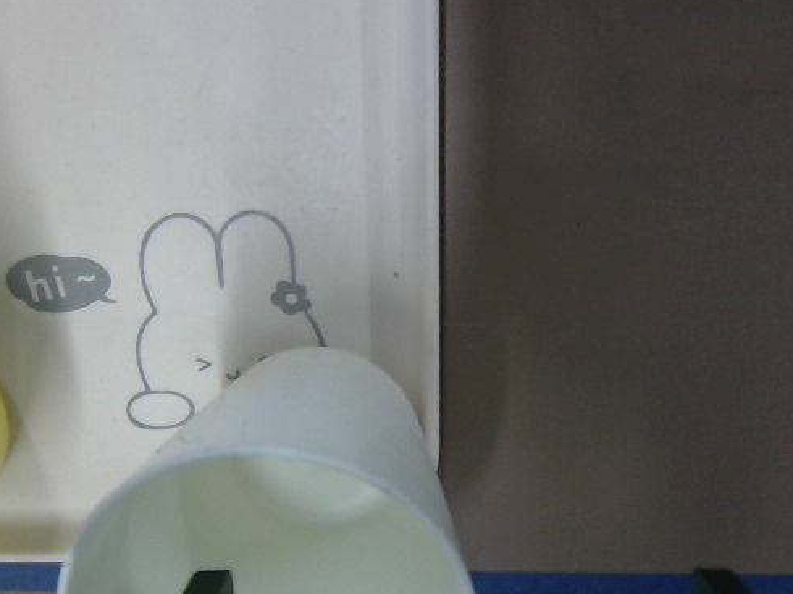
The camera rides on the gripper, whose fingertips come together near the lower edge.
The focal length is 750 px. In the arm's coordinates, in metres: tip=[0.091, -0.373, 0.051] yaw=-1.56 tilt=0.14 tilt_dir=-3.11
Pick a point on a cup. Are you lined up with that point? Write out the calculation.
Cup: pixel (297, 486)
Where the gripper would land: (469, 584)
Gap right in the picture ~ -0.046 m
Gap up in the picture ~ -0.009 m (as if seen from straight overhead; perspective puts the point's pixel above the landing spot)
Picture right, in the arm's axes = (cos(yaw), sin(yaw)) = (cos(-1.56), sin(-1.56)) = (0.011, -1.000)
Picture up, in the arm's axes = (-sin(yaw), cos(yaw)) = (1.000, 0.011)
Move = gap right * picture right + gap up * picture up = -0.046 * (0.011, -1.000) + (-0.009) * (1.000, 0.011) = (-0.010, 0.046) m
Goal = tip + move = (0.091, -0.373) + (-0.010, 0.046) = (0.081, -0.327) m
Length of the move = sqrt((-0.010)**2 + 0.046**2) = 0.047 m
Lined up (within 0.02 m)? 0.047 >= 0.02, so no
